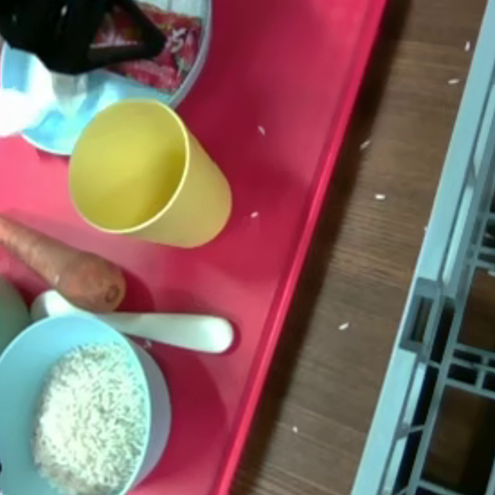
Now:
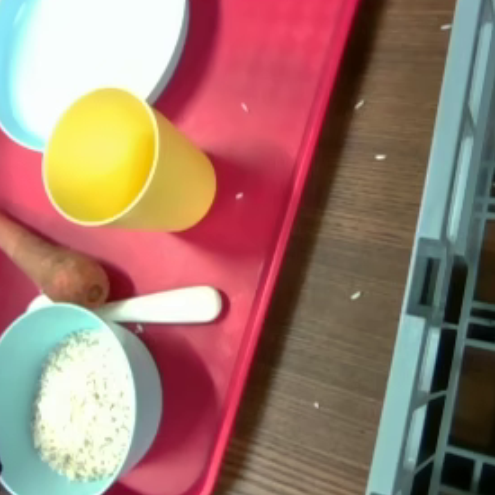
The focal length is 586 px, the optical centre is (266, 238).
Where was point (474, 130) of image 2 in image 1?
[475, 181]
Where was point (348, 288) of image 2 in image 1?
[337, 318]
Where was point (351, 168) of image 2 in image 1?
[352, 204]
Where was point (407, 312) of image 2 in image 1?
[400, 346]
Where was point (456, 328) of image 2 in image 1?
[438, 367]
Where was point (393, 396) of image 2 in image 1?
[378, 427]
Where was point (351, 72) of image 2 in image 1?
[360, 113]
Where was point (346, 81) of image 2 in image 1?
[354, 121]
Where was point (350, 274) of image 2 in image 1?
[340, 305]
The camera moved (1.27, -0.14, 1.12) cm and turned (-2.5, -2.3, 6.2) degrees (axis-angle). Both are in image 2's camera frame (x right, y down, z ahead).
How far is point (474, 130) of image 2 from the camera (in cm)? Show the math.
Match in image 1: (475, 181)
Lens distortion: small
Corrected for the turn = (475, 181) rotated by (2.5, 2.3, -6.2) degrees = (494, 130)
Disparity in x = 494 - 474 = 20 px
Pixels from centre = 494 - 266 = 228 px
Depth = (focal length * move right - pixels from centre * move ahead) / disparity = (586 * 1.27 - 228 * 1.12) / 20 = (744.22 - 255.36) / 20 = 488.86 / 20 = 24.4 cm
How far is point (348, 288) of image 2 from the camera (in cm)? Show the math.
Match in image 1: (337, 318)
Lens distortion: small
Corrected for the turn = (337, 318) rotated by (2.5, 2.3, -6.2) degrees = (367, 283)
Disparity in x = 367 - 348 = 19 px
Pixels from centre = 367 - 266 = 101 px
Depth = (focal length * move right - pixels from centre * move ahead) / disparity = (586 * 1.27 - 101 * 1.12) / 19 = (744.22 - 113.12) / 19 = 631.1 / 19 = 33.2 cm
